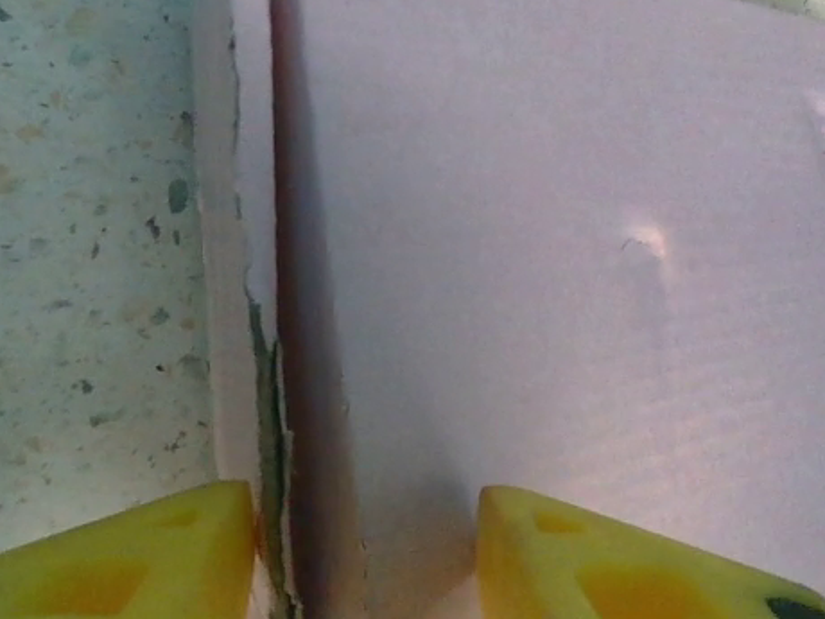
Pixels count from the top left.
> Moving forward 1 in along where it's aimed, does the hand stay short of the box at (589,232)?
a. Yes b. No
a
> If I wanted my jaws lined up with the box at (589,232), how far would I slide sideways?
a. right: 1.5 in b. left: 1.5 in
a
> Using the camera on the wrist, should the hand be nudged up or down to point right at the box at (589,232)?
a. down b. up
b
